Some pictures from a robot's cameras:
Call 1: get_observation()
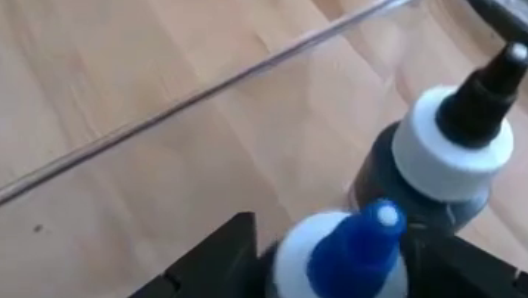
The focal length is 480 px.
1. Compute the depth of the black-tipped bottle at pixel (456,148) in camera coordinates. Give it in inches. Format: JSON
{"result_in": 4.4}
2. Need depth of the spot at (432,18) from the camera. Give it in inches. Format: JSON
{"result_in": 11.4}
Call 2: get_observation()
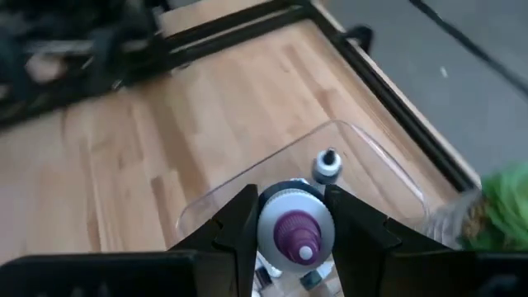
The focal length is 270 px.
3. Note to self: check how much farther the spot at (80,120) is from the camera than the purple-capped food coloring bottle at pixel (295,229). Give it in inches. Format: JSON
{"result_in": 16.0}
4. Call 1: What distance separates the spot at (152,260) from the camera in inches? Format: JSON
{"result_in": 7.4}
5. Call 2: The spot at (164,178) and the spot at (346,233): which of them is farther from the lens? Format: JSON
{"result": "spot at (164,178)"}
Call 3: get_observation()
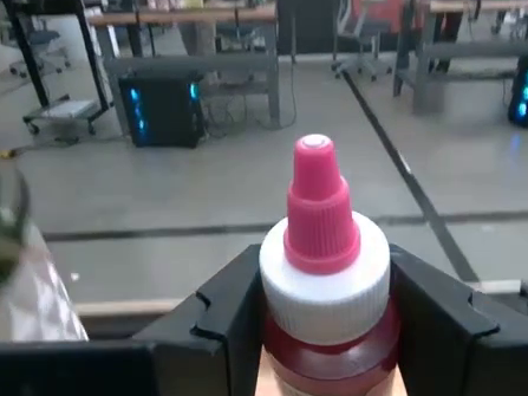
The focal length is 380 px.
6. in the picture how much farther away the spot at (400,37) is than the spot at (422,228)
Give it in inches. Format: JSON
{"result_in": 54.8}
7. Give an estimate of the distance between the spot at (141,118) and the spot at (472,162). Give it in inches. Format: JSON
{"result_in": 84.7}
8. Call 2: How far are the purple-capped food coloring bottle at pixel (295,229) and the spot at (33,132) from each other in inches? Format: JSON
{"result_in": 23.5}
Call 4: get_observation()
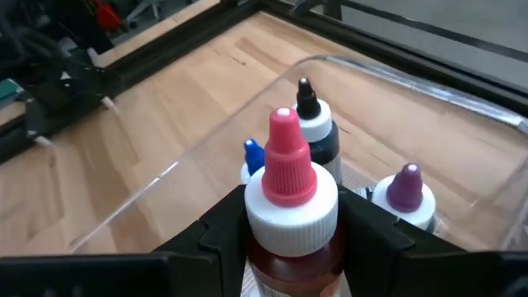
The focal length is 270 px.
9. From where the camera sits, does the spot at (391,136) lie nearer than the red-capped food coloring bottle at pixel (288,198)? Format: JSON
{"result": false}
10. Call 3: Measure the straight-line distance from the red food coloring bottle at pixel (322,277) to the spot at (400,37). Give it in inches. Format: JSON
{"result_in": 138.0}
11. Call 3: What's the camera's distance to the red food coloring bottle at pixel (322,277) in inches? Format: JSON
{"result_in": 2.8}
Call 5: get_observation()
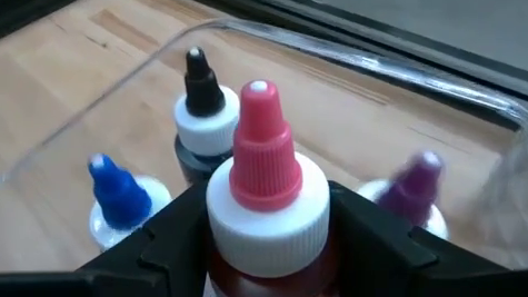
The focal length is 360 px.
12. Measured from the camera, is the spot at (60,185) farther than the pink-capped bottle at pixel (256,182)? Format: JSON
{"result": true}
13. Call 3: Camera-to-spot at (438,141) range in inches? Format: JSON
{"result_in": 97.1}
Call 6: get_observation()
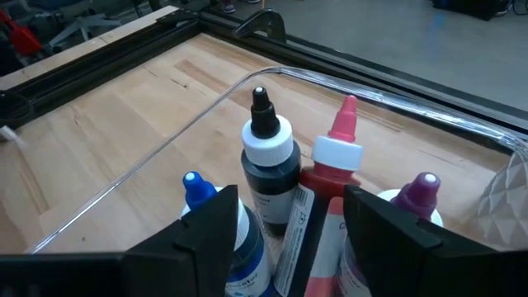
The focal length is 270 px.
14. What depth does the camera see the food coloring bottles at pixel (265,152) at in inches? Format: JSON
{"result_in": 5.2}
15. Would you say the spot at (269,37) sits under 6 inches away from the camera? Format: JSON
{"result": false}
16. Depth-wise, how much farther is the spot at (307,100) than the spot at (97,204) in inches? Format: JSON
{"result_in": 2.5}
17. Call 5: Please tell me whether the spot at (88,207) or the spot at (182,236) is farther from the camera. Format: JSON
{"result": "spot at (88,207)"}
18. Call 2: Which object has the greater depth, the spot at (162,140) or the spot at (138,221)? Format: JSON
{"result": "spot at (162,140)"}
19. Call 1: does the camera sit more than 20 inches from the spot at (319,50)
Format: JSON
{"result": false}
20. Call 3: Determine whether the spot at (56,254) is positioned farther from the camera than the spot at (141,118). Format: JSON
{"result": false}
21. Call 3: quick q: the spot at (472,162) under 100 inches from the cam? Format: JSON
{"result": true}
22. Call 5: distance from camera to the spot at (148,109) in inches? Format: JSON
{"result_in": 11.1}
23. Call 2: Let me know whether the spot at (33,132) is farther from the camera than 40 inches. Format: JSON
{"result": false}
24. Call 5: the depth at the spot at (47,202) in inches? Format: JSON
{"result_in": 9.0}
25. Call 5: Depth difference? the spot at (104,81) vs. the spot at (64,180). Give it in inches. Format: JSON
{"result_in": 2.6}
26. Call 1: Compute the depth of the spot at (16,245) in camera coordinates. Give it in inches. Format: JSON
{"result_in": 7.3}
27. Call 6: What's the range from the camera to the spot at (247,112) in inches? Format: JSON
{"result_in": 12.0}
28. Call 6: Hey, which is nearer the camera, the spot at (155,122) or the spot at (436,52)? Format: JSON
{"result": "spot at (155,122)"}
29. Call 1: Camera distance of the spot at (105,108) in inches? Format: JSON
{"result_in": 8.9}
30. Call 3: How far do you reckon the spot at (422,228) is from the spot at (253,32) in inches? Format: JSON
{"result_in": 72.4}
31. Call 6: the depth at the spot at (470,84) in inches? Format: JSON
{"result_in": 62.1}
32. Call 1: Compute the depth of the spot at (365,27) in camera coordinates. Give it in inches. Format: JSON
{"result_in": 10.9}
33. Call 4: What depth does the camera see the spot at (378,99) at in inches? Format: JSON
{"result_in": 11.7}
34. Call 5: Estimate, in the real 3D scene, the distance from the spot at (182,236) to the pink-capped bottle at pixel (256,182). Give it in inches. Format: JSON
{"result_in": 0.7}
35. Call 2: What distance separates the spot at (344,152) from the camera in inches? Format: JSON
{"result_in": 16.5}
